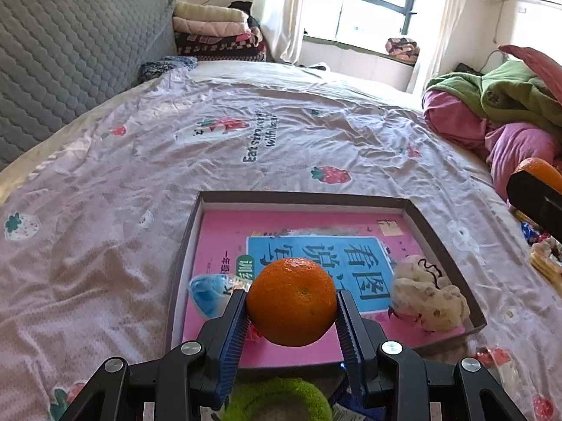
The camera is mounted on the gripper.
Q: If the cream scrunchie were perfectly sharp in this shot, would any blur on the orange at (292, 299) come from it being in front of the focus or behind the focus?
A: In front of the focus
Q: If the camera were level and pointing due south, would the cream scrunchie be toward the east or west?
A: West
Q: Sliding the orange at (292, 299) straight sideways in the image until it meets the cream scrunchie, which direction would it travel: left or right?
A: Right
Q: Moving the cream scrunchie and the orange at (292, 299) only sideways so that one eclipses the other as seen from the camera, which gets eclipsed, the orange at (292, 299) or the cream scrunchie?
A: The cream scrunchie
